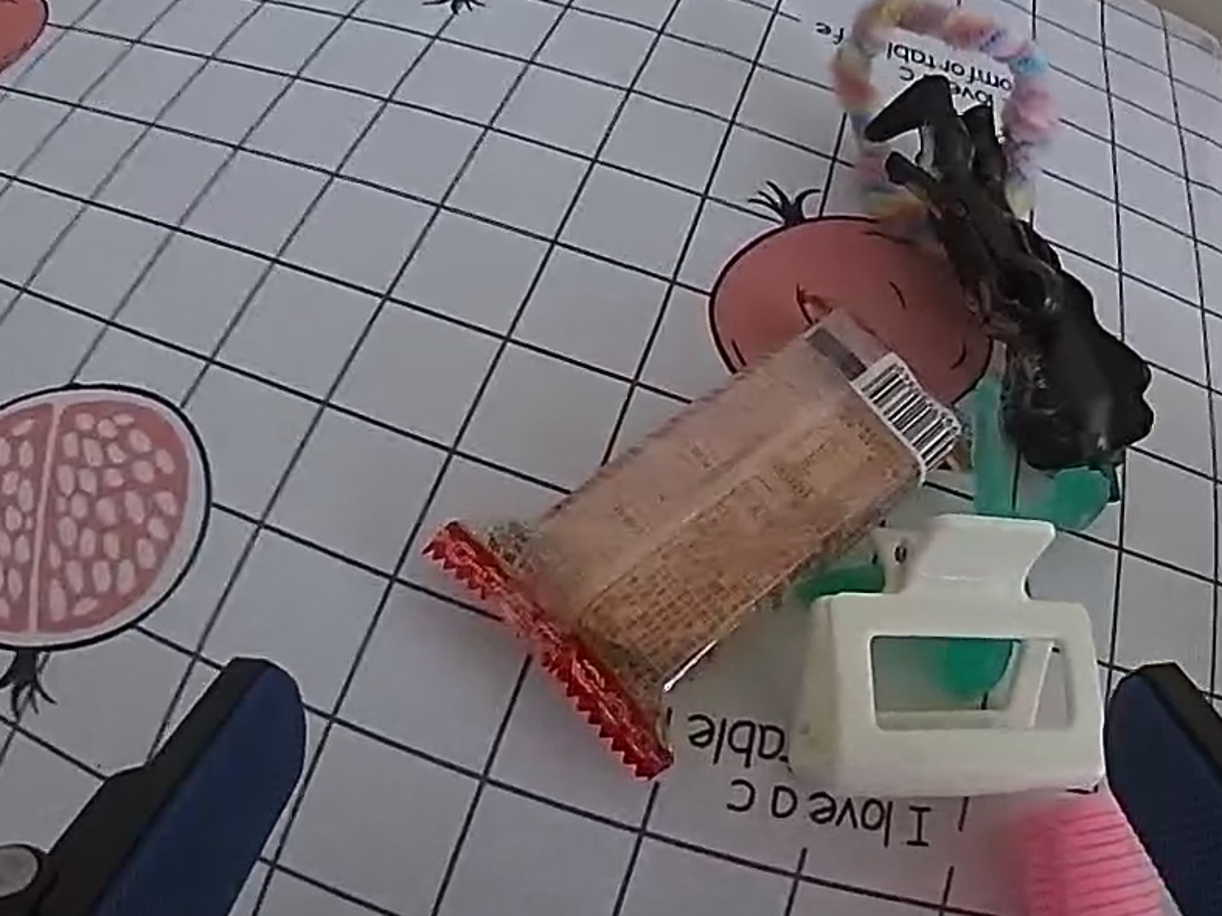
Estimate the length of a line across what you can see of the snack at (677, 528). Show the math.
True span ≈ 8.5 cm
Opposite edges: (541, 658), (874, 342)
Span in the image = √((874 - 541)² + (658 - 342)²) = 459 px
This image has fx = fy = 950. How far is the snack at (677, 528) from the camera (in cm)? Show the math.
Distance = focal length × true span / span in the image = 950 × 8.5 / 459 = 17.6 cm
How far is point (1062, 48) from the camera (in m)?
0.301
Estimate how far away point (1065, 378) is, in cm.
19.1
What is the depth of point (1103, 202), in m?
0.260
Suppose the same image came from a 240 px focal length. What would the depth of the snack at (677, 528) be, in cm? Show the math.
Distance = focal length × true span / span in the image = 240 × 8.5 / 459 = 4.4 cm
